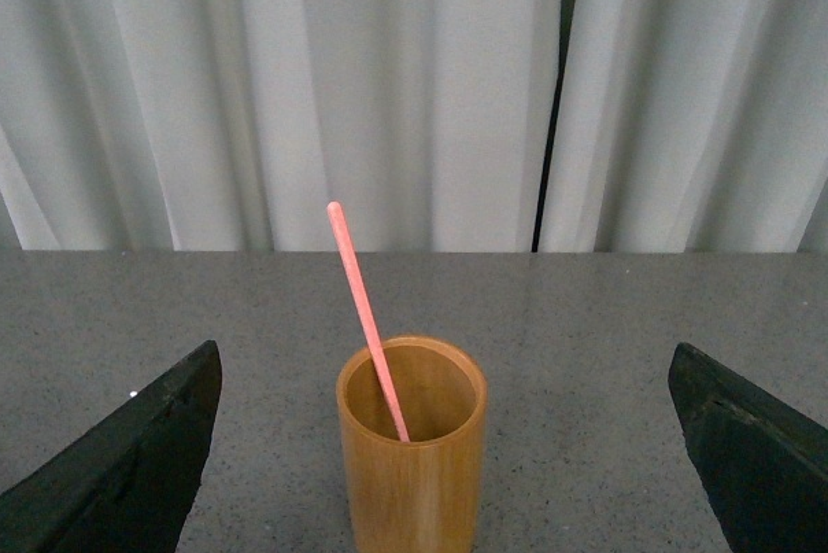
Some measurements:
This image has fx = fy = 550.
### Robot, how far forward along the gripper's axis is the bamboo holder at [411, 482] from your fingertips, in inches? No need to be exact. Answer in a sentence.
Ignoring sideways offset, the bamboo holder at [411, 482] is ahead of the fingertips along the approach axis by 4 in.

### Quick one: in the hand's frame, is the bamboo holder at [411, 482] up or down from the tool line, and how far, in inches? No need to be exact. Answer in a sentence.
In the end effector's frame, the vertical correction needed to align with the bamboo holder at [411, 482] is 7 in down.

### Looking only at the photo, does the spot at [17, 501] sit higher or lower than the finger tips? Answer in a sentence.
In the photo, the spot at [17, 501] appears lower than the finger tips.

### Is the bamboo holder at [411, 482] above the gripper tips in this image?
No.

